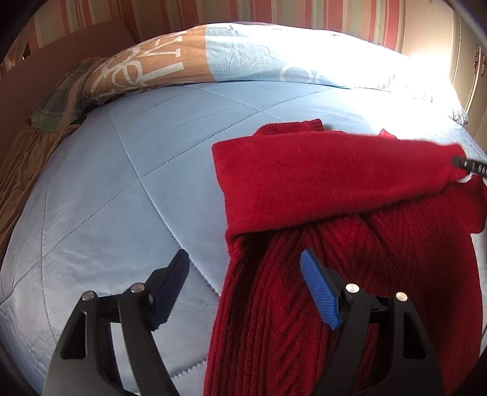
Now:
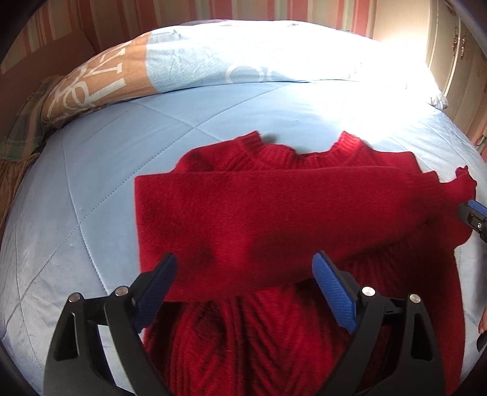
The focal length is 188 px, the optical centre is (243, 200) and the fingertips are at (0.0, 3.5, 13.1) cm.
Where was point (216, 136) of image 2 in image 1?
[282, 120]
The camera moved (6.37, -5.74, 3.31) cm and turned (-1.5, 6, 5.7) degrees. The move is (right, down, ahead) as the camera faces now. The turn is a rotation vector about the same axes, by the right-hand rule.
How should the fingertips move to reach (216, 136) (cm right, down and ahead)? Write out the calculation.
In image 1: (282, 120)
Lens distortion: too large to triangulate
Depth ≈ 27.3 cm
Right of the camera ≈ -4.2 cm
Down from the camera ≈ -9.6 cm
From the fingertips = (right, down, depth) − fingertips = (-4.2, -9.6, 27.3) − (0.0, 3.5, 13.1) = (-4.2, -13.1, 14.2) cm
Between the fingers? no
